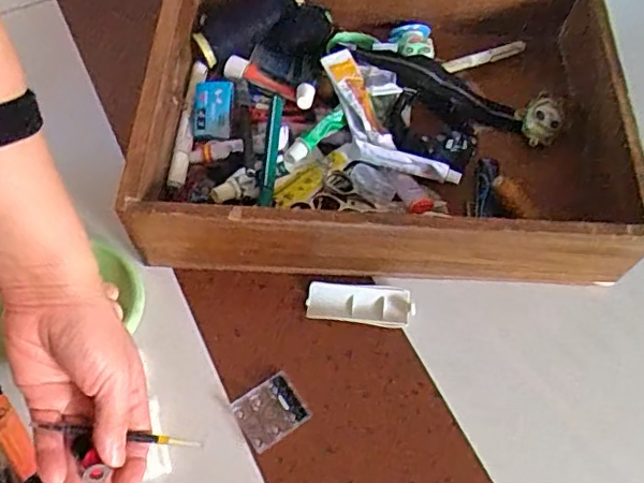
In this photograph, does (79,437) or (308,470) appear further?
(308,470)

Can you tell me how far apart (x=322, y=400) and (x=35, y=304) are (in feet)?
0.746

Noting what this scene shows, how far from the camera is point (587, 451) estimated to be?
47.0 cm

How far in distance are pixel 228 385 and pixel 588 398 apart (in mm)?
288

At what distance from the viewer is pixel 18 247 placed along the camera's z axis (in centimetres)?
34.3

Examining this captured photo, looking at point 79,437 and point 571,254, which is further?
point 571,254

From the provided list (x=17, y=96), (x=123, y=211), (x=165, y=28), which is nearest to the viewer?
(x=17, y=96)

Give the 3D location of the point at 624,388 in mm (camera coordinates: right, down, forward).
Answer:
(244, 119, 495)

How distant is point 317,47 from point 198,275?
0.251m

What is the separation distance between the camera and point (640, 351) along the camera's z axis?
510 mm

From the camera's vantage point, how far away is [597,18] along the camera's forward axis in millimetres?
592

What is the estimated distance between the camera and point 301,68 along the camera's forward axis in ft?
1.946

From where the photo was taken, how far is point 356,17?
0.654 m

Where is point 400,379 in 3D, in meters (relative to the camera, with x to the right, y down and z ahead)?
(0.063, 0.111, 0.491)

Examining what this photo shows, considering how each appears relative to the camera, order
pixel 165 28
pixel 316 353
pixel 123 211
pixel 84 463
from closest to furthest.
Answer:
pixel 84 463 < pixel 123 211 < pixel 316 353 < pixel 165 28

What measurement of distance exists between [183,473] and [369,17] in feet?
1.579

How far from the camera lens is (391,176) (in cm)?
54.7

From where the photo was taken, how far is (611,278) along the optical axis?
0.519 metres

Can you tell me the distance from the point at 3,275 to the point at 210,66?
328 millimetres

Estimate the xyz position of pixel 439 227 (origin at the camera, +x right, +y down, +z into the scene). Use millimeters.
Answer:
(87, -11, 452)

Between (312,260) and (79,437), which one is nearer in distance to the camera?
(79,437)

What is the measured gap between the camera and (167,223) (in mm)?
461

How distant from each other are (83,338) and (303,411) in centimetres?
18.7
